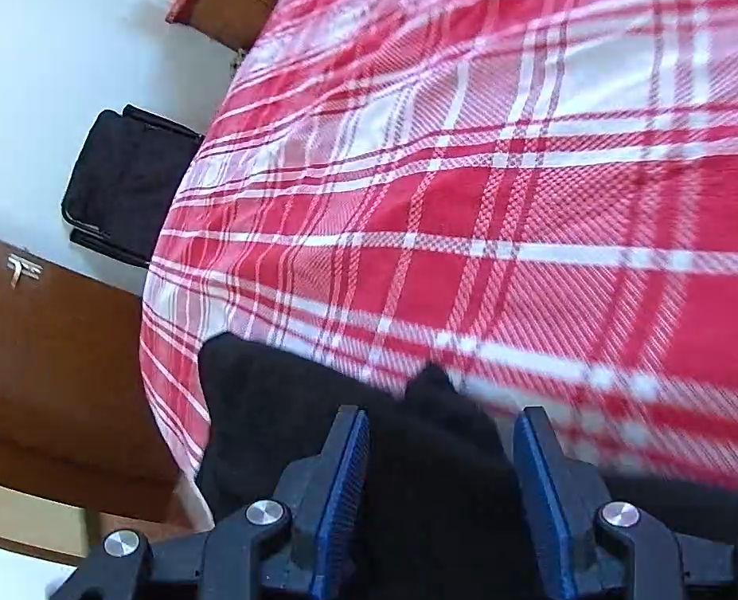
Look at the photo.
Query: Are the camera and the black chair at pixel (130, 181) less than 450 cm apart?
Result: Yes
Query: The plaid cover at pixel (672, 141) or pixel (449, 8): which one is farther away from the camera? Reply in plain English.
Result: Of the plaid cover at pixel (672, 141) and pixel (449, 8), the camera is farther from pixel (449, 8).
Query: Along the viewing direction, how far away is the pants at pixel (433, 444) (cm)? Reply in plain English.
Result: The distance between the lens and the pants at pixel (433, 444) is 15.2 cm.
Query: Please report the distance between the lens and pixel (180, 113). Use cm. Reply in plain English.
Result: Pixel (180, 113) is at a depth of 204.3 cm.
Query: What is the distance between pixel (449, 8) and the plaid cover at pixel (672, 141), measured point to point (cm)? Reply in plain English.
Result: A string stretched from pixel (449, 8) to the plaid cover at pixel (672, 141) would measure 20.6 cm.
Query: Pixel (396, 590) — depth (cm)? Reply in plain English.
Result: The picture puts pixel (396, 590) at a depth of 16.3 cm.
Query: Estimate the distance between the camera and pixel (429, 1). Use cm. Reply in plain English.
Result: The camera's distance to pixel (429, 1) comes out to 30.6 cm.
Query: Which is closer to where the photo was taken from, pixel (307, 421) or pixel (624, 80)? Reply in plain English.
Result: For pixel (307, 421) versus pixel (624, 80), closer to the camera is pixel (624, 80).
